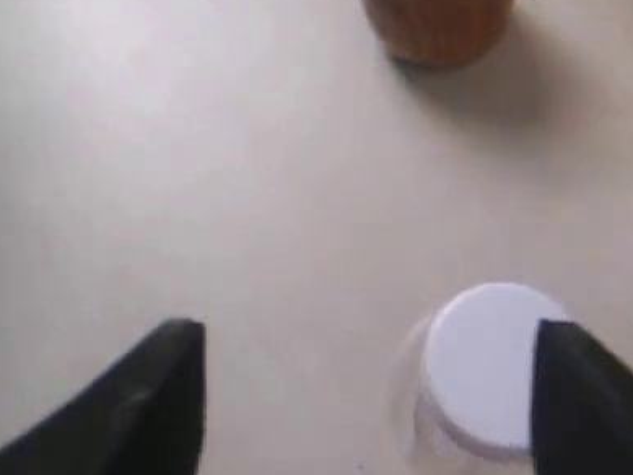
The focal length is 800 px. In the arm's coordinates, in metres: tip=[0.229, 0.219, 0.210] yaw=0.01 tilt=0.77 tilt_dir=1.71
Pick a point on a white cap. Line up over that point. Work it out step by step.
White cap: at (485, 368)
Going straight down, the gripper lands at: (429, 462)
Gap right in the image: about 0.019 m
Gap up in the image: about 0.013 m
Image right, in the arm's axes = (cos(yaw), sin(yaw)) = (cos(0.01), sin(0.01)) = (1.000, 0.010)
Image up, in the arm's axes = (-sin(yaw), cos(yaw)) = (-0.010, 1.000)
Move = gap right * image right + gap up * image up = 0.019 * (1.000, 0.010) + 0.013 * (-0.010, 1.000) = (0.019, 0.013) m
Target = tip + move = (0.229, 0.219) + (0.019, 0.013) = (0.248, 0.232) m
Length of the move = sqrt(0.019^2 + 0.013^2) = 0.023 m
Lined up to begin with (within 0.02 m)? 0.023 >= 0.02, so no
